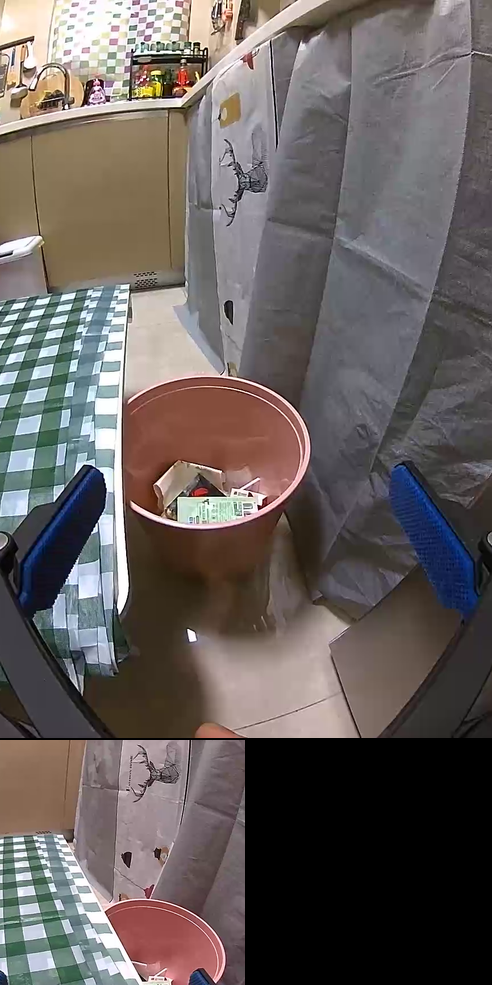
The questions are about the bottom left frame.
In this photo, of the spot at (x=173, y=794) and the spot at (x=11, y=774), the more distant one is the spot at (x=11, y=774).
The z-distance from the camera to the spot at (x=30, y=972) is twenty-four centimetres.
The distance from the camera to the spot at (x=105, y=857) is ninety-seven centimetres.
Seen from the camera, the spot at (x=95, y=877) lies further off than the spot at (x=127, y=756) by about thirty-six centimetres.
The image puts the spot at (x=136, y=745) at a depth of sixty-eight centimetres.
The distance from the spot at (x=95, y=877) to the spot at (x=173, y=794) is sixty-three centimetres.
